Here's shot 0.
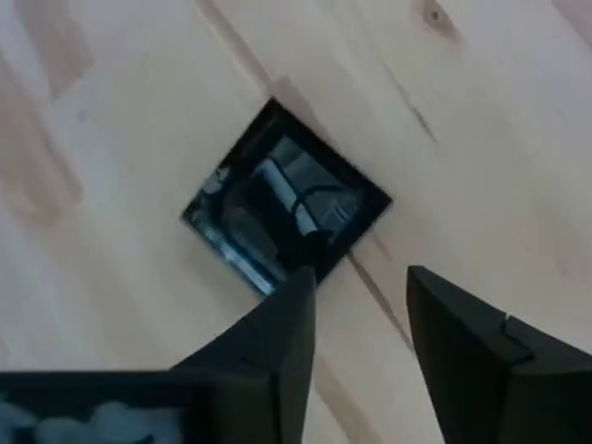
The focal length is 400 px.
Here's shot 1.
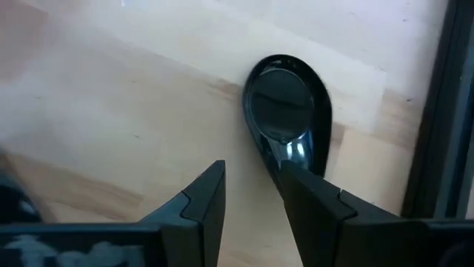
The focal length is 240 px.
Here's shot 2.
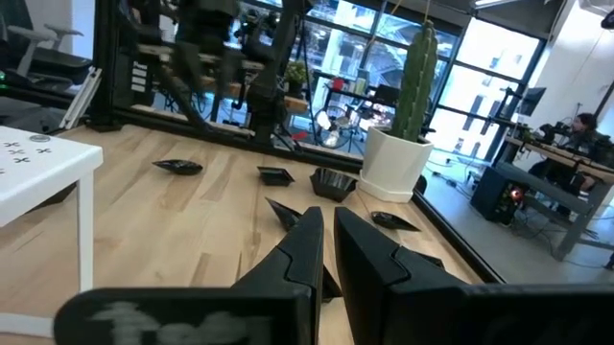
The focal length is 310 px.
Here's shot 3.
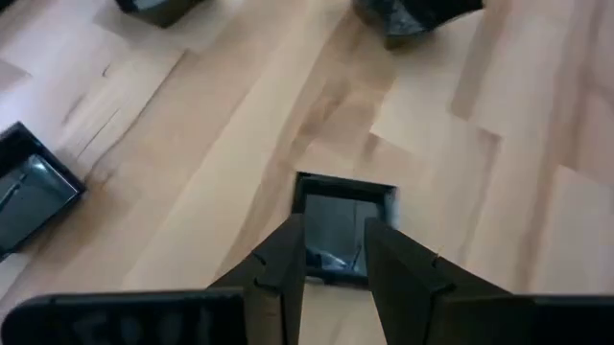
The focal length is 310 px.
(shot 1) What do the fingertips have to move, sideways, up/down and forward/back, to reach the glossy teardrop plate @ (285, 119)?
18 millimeters right, 14 millimeters up and 36 millimeters forward
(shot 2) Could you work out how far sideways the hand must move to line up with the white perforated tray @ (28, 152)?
162 millimeters left
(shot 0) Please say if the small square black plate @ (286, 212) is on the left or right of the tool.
Left
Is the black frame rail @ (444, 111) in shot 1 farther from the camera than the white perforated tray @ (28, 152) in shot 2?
No
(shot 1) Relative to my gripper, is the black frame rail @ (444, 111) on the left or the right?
Right
